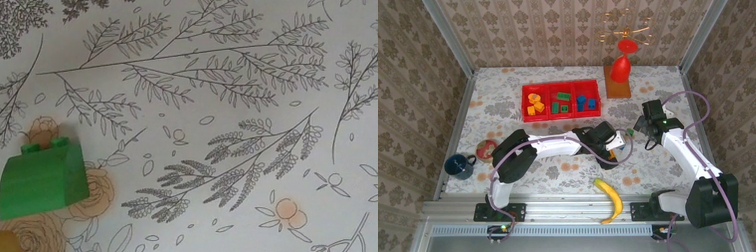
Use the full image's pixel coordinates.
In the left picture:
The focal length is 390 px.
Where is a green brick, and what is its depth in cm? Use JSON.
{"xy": [43, 176], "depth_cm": 18.0}
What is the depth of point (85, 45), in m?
0.21
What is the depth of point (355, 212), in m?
0.20
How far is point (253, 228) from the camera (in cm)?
20.0
